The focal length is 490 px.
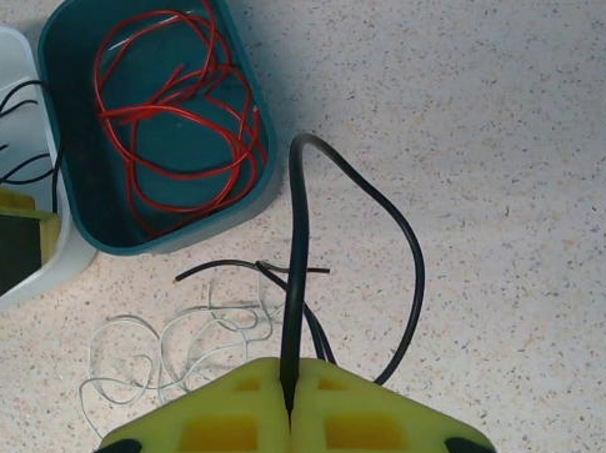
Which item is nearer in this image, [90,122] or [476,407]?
[476,407]

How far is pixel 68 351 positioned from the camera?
40.2 cm

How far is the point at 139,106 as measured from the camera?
1.302 feet

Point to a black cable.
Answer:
(295, 187)

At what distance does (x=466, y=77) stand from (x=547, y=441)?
0.27 metres

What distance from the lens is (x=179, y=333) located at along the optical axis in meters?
0.39

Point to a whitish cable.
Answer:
(151, 356)

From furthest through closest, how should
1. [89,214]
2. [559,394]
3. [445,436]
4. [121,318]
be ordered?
[121,318] → [89,214] → [559,394] → [445,436]

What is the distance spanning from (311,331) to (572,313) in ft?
0.59

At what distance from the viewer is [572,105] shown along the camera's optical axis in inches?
14.66

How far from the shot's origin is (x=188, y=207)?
1.324 ft

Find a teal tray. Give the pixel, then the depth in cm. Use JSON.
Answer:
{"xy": [89, 39], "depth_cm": 43.3}

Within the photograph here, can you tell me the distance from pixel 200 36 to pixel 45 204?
20.8 centimetres

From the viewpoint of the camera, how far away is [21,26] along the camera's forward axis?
493 millimetres

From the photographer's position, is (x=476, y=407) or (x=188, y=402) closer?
(x=188, y=402)

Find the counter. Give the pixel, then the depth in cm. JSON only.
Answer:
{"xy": [507, 87], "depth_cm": 38.4}

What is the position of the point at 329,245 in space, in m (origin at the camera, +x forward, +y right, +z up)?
(0.383, 0.020, -0.014)

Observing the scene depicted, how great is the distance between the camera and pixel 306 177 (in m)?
0.40

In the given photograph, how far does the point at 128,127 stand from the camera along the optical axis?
0.43 metres

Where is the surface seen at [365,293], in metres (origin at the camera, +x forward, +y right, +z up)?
(0.370, 0.046, -0.050)

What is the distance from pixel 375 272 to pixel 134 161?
0.752 feet
